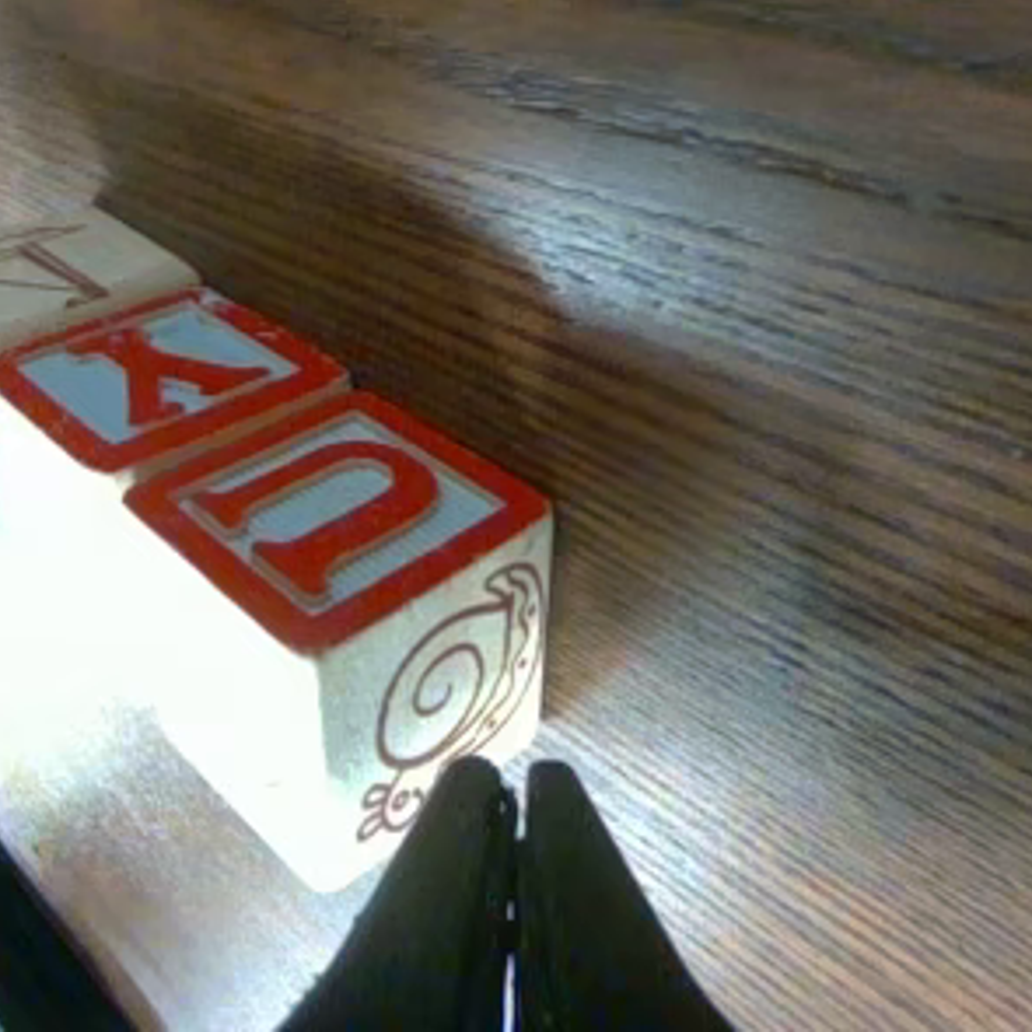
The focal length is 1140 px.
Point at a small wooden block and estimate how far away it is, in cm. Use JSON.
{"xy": [348, 606], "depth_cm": 9.3}
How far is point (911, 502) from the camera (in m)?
0.08
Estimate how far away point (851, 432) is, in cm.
8.1
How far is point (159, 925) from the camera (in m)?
0.28
